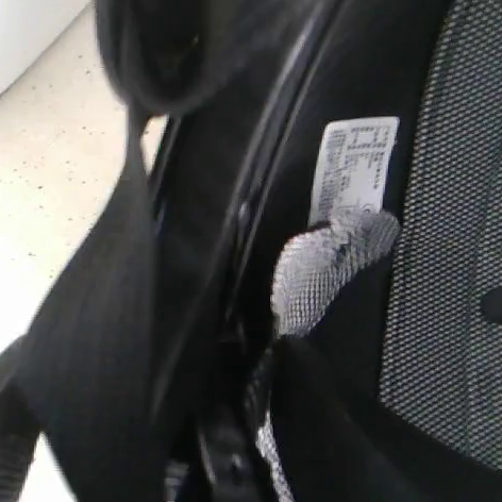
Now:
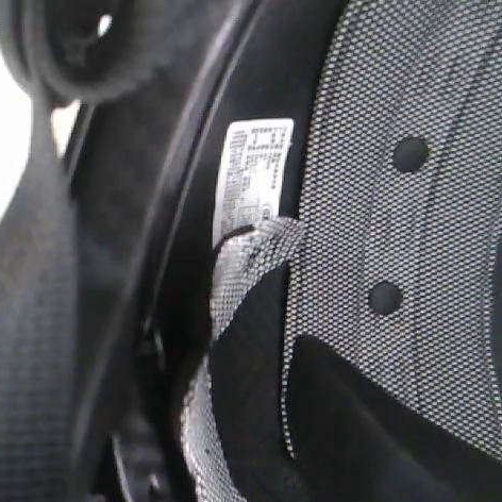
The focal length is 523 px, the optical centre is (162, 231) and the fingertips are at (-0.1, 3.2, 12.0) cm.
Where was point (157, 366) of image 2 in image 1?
[240, 353]
